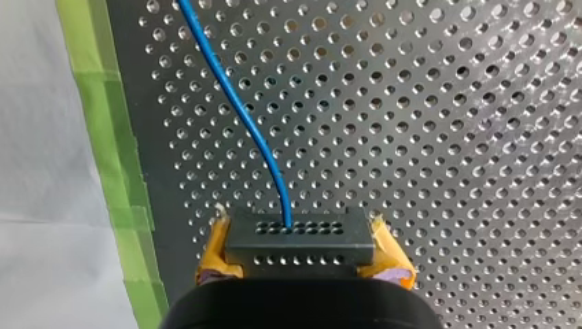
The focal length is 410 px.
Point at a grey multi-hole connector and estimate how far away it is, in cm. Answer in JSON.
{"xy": [317, 250], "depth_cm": 12.1}
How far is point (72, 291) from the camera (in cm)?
46.2
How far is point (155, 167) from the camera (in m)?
0.368
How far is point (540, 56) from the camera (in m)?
0.287
